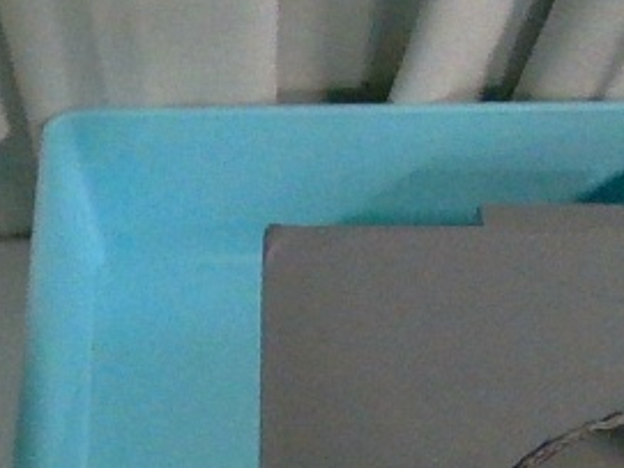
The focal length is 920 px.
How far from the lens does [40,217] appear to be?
14.56 inches

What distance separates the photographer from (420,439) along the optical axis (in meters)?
0.094

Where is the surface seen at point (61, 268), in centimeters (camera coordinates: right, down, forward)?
(-10.8, 1.5, 39.1)

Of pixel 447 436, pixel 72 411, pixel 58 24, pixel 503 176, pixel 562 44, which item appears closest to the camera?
pixel 447 436

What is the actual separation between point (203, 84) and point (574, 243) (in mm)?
320

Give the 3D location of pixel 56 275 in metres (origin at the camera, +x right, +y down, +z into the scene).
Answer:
(-0.107, 0.017, 0.379)

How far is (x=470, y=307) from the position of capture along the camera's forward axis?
100 mm

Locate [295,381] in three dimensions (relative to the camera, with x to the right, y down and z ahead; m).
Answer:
(-0.002, 0.016, 0.096)

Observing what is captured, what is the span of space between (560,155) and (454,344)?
38.2cm

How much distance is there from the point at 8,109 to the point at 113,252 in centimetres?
10.0

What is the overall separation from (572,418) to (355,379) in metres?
0.023

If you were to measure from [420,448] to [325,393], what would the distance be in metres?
0.011

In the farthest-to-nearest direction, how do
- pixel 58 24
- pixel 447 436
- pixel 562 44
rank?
pixel 562 44
pixel 58 24
pixel 447 436

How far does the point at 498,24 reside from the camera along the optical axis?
419 millimetres

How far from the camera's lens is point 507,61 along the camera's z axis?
0.444 metres

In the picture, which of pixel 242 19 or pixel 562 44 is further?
pixel 562 44

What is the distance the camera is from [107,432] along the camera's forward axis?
42.4 cm

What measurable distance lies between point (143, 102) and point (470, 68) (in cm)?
14.8

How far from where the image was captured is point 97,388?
0.438 metres

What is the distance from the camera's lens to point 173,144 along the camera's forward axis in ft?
1.398

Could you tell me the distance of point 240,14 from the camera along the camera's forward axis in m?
0.379

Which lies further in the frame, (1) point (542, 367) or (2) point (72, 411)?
(2) point (72, 411)

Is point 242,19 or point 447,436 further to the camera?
point 242,19
